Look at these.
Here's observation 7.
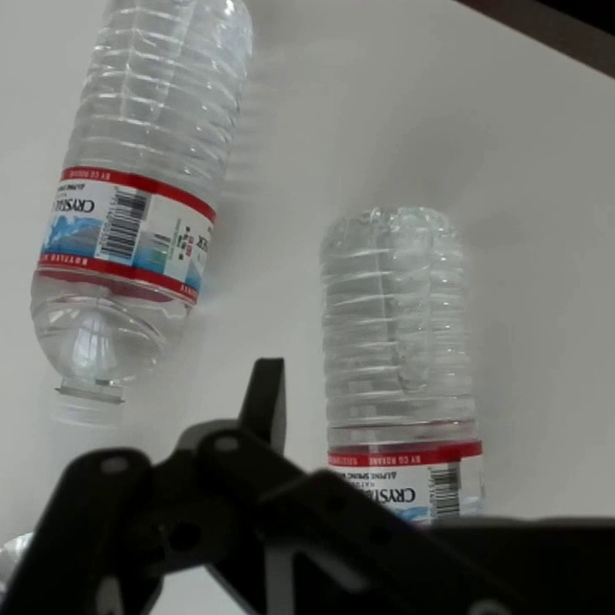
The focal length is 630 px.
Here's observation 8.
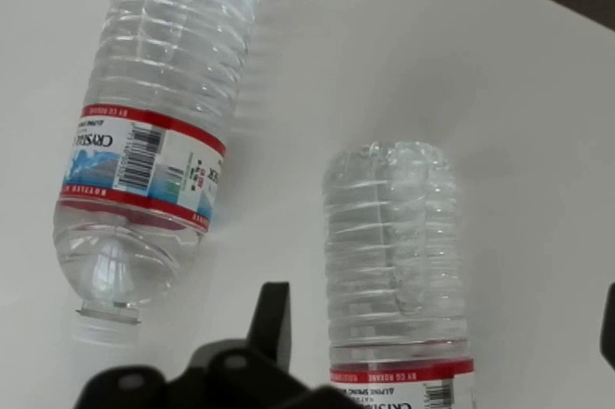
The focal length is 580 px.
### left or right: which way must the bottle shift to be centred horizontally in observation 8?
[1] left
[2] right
1

